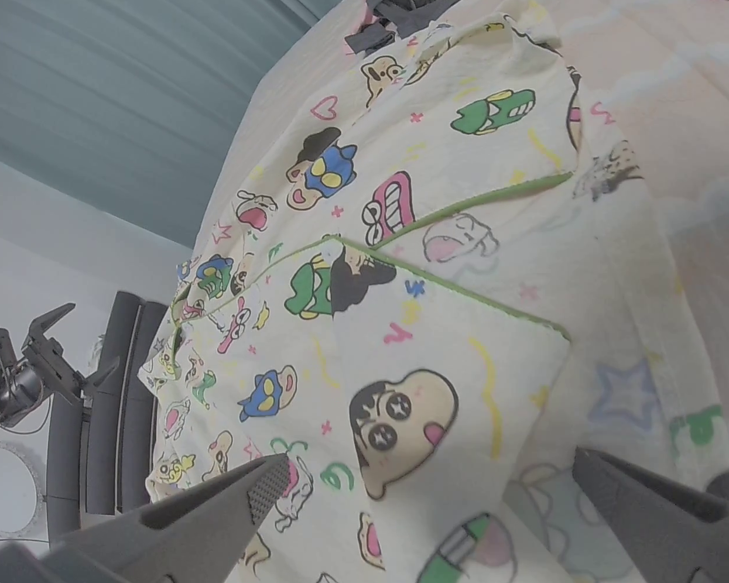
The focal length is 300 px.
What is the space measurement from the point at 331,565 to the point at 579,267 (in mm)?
178

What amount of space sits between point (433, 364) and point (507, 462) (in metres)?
0.05

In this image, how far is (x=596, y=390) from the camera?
7.4cm

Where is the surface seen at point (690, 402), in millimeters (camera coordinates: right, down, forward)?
(91, 32, 52)

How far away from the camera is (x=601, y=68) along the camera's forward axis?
10.6cm

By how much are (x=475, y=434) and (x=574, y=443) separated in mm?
34

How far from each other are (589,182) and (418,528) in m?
0.15

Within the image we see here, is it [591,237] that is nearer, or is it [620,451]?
[620,451]

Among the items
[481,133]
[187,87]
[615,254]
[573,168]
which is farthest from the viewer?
[187,87]

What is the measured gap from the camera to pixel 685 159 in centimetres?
6.9

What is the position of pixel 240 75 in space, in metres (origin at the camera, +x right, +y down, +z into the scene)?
(-0.598, -0.970, 1.203)

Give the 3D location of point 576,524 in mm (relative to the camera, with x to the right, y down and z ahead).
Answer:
(61, 72, 62)

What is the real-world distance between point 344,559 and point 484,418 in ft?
0.34

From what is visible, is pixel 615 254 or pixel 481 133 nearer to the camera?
pixel 615 254

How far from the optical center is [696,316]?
57 mm

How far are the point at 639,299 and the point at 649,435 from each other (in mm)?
43

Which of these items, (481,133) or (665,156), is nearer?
(665,156)

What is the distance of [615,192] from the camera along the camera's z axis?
0.09 metres

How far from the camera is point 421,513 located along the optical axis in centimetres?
9.5

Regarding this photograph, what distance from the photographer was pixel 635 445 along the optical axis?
0.06m

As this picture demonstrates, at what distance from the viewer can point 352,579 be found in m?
0.11

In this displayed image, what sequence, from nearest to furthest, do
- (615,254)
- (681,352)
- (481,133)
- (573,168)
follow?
(681,352)
(615,254)
(573,168)
(481,133)

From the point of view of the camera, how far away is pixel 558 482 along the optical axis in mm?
72
